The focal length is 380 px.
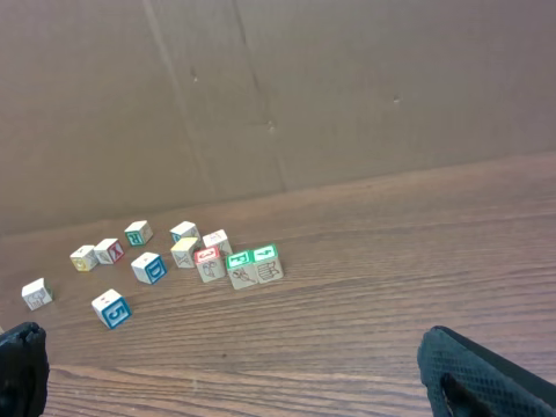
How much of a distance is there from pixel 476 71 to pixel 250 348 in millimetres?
457

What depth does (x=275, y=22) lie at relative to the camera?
1.765ft

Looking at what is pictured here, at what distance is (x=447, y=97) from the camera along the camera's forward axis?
542 mm

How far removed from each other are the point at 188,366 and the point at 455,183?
41.5 cm

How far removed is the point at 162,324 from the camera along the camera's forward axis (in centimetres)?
41.2

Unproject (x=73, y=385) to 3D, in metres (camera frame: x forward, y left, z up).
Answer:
(0.361, 0.207, -0.180)

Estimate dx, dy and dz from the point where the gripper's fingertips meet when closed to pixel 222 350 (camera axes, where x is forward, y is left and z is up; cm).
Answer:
(26.3, 4.4, -10.2)

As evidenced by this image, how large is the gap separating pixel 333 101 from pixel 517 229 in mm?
296

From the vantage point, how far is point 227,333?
0.376 metres

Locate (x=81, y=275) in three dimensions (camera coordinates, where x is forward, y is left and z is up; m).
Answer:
(0.568, 0.312, -0.106)

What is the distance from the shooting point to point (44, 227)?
85.4 cm

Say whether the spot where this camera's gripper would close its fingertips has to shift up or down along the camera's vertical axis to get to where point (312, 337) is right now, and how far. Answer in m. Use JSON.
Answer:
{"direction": "down", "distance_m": 0.083}

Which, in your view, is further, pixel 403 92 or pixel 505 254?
pixel 403 92

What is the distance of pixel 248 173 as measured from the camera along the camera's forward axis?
661mm

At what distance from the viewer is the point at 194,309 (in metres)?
0.424

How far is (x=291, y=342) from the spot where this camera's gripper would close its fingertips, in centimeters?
26.8

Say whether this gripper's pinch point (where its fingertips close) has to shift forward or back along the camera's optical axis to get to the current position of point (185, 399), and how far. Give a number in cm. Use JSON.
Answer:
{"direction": "forward", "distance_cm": 22.3}

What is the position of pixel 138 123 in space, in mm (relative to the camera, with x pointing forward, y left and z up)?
(661, 254, 155)

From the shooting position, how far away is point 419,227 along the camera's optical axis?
0.459 metres

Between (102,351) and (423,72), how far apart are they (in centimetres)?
53.9

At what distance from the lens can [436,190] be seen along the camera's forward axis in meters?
0.529

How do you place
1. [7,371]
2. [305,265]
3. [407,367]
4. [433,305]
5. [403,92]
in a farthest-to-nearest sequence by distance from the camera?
1. [403,92]
2. [305,265]
3. [433,305]
4. [407,367]
5. [7,371]

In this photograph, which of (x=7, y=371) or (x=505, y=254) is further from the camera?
(x=505, y=254)

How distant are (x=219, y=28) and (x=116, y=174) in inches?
13.95

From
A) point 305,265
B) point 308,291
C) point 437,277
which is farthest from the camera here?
point 305,265

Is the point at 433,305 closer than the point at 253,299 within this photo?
Yes

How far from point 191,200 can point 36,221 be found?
17.40 inches
